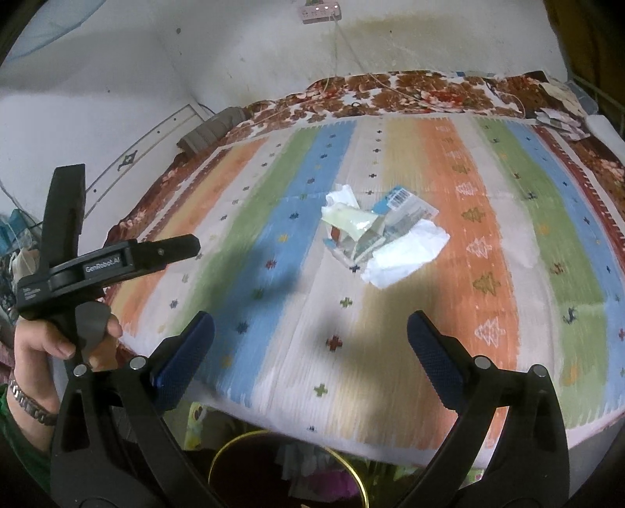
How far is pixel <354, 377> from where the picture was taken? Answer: 237 mm
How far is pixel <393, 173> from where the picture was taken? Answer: 465 mm
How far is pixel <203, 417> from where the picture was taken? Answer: 521 mm
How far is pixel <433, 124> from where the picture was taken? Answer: 574 mm
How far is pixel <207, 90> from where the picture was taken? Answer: 1152 mm
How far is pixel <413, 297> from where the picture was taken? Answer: 282 mm
